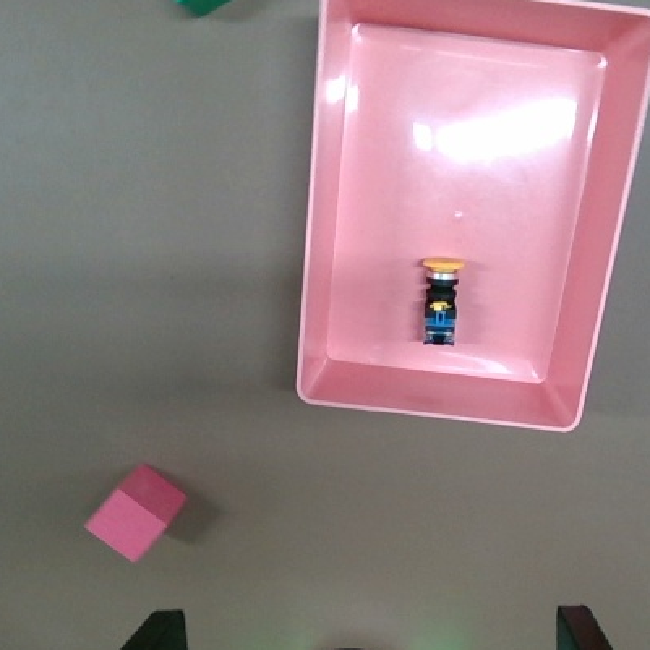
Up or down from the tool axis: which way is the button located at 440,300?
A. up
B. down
A
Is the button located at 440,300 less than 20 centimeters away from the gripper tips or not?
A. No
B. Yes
A
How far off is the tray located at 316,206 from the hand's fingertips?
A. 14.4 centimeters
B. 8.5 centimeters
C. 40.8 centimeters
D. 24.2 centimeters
C
